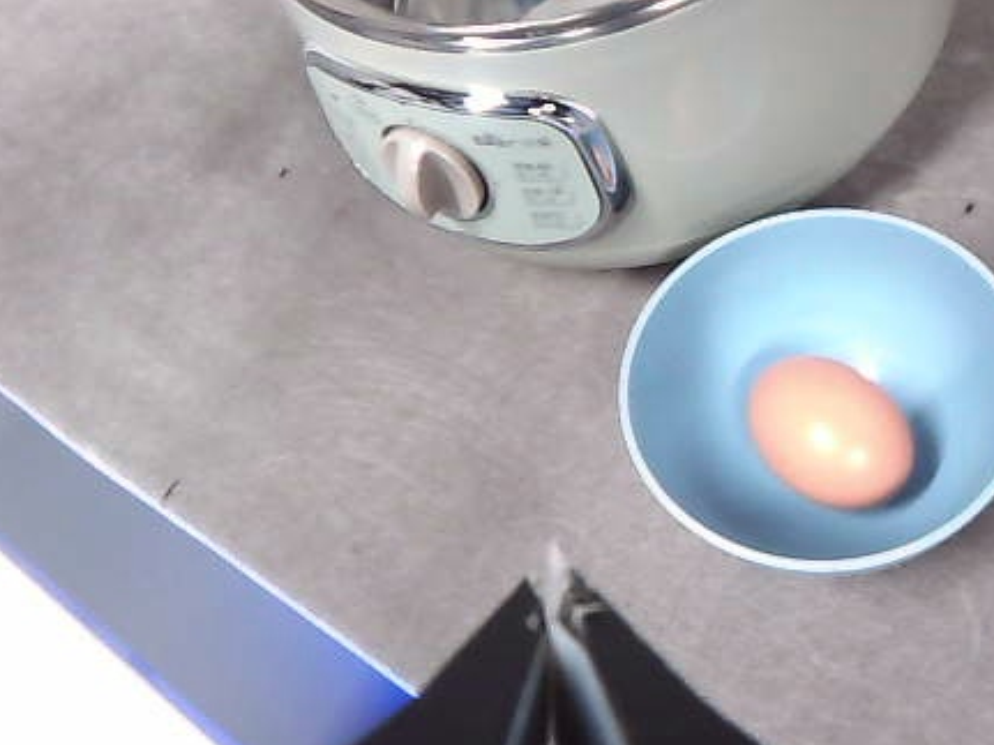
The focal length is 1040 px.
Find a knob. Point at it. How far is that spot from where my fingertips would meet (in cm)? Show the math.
Where the fingertips would meet: at (555, 600), depth ≈ 13.4 cm
Knob: at (437, 183), depth ≈ 34.6 cm
Ahead = object depth - fingertip depth = 34.6 - 13.4 = 21.2 cm
Right of the fingertips ≈ -4.0 cm
Down from the fingertips ≈ -9.8 cm
Total distance = √(ahead² + right² + down²) = √(21.2² + (-4.0)² + (-9.8)²) = 23.7 cm
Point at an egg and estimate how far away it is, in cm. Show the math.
Position in the image: (831, 432)
Edges: (754, 382), (902, 481)
Size in the image = √((902 - 754)² + (481 - 382)²) = 178 px
Real size ≈ 5.6 cm
Distance = focal length · real size / size in the image = 1040 · 5.6 / 178 = 32.7 cm
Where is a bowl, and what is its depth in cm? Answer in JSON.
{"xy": [868, 289], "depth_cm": 35.1}
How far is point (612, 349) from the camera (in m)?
0.401
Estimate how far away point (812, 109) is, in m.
0.337
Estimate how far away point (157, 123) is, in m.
0.526
